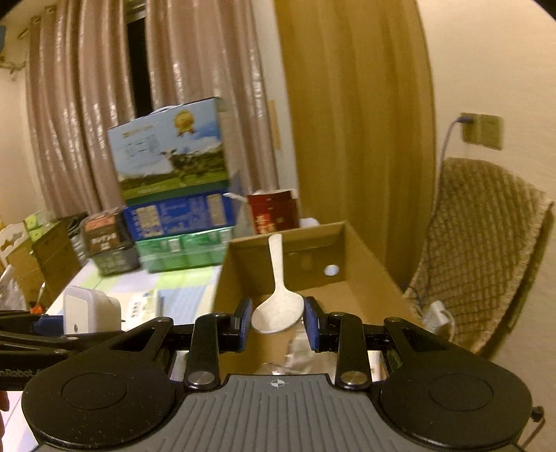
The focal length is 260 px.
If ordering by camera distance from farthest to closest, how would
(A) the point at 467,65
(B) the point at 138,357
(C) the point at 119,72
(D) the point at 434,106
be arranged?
1. (C) the point at 119,72
2. (D) the point at 434,106
3. (A) the point at 467,65
4. (B) the point at 138,357

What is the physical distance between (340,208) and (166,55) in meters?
1.426

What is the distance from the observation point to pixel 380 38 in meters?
0.578

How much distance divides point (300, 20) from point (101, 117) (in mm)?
1409

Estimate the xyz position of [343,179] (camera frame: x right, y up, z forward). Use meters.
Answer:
(0.207, 0.190, 0.773)

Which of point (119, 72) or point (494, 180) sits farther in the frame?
point (119, 72)

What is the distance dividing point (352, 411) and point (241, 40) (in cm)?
170.1

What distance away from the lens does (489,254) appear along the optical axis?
1.630ft

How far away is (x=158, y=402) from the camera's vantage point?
0.045 metres

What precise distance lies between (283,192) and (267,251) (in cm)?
14.0

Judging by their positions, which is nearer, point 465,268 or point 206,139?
point 206,139

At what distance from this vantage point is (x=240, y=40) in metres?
1.207

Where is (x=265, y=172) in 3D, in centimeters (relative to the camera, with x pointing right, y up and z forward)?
(-6.6, 41.5, 154.8)

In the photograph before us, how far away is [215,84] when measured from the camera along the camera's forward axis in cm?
131.9

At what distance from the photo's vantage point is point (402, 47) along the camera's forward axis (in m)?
0.589

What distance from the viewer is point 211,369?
0.199 ft

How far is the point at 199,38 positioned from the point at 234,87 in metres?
0.415

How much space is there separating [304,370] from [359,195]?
63.8 centimetres

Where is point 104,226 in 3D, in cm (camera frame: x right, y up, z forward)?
(-45.6, 3.8, 58.7)

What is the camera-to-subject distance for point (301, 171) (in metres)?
0.754

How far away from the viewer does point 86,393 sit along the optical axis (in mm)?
41

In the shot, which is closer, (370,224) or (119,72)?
(370,224)

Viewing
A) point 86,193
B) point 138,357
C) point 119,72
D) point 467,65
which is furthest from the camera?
point 86,193
